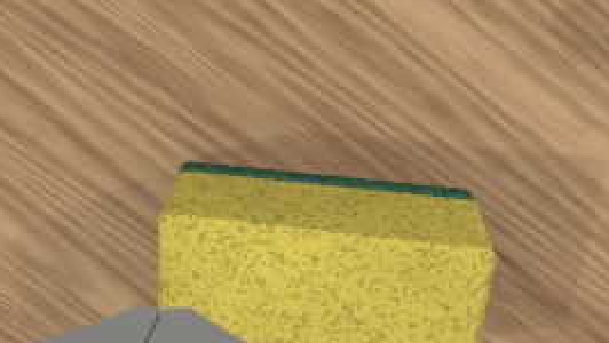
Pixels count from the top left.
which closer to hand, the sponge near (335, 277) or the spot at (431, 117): the sponge near (335, 277)
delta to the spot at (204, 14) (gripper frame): right 1 cm, up 7 cm, forward 7 cm
